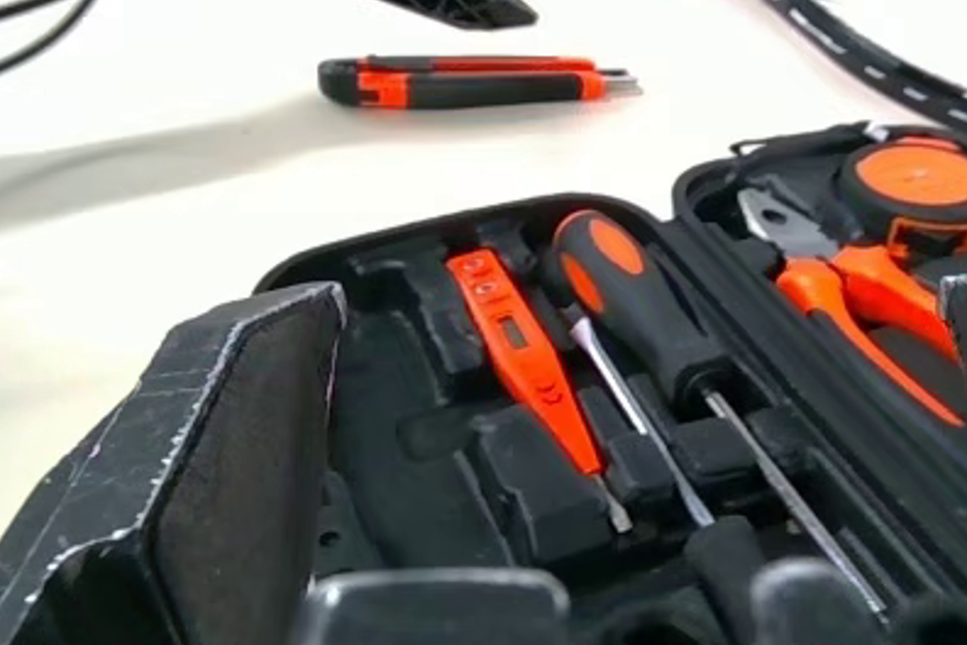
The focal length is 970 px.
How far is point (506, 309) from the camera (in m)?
0.30
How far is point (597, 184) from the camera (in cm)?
40.5
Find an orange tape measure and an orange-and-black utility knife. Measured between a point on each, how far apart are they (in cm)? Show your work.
Orange tape measure: at (934, 191), depth ≈ 34.3 cm
Orange-and-black utility knife: at (474, 79), depth ≈ 45.0 cm
Gap across the image ≈ 18.7 cm
Depth gap = 45.0 - 34.3 = 10.7 cm
Straight-line distance = sqrt(gap across the image^2 + depth gap^2) = sqrt(18.7^2 + 10.7^2) = 21.5 cm
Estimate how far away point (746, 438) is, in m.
0.26
